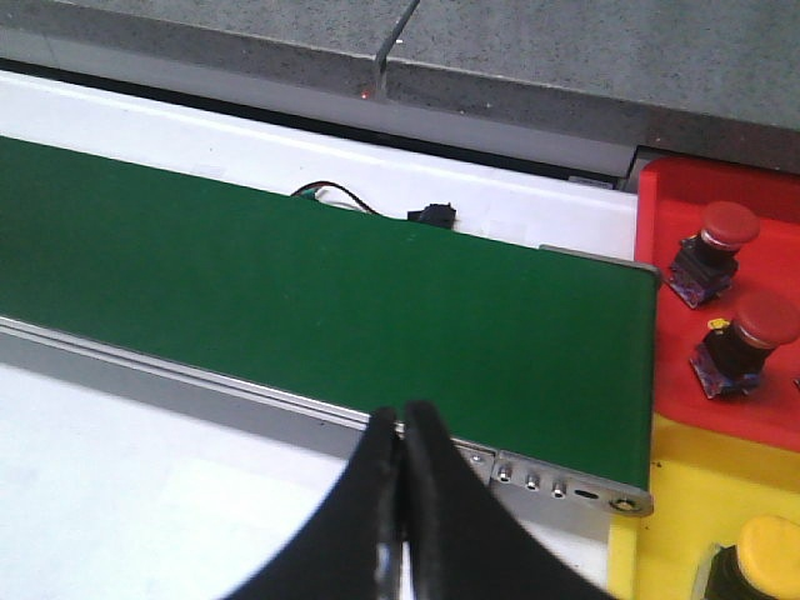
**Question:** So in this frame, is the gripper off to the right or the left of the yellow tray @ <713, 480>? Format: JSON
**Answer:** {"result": "left"}

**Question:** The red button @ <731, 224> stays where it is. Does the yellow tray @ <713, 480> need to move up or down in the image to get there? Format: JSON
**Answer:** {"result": "up"}

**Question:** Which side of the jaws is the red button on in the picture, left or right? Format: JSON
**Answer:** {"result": "right"}

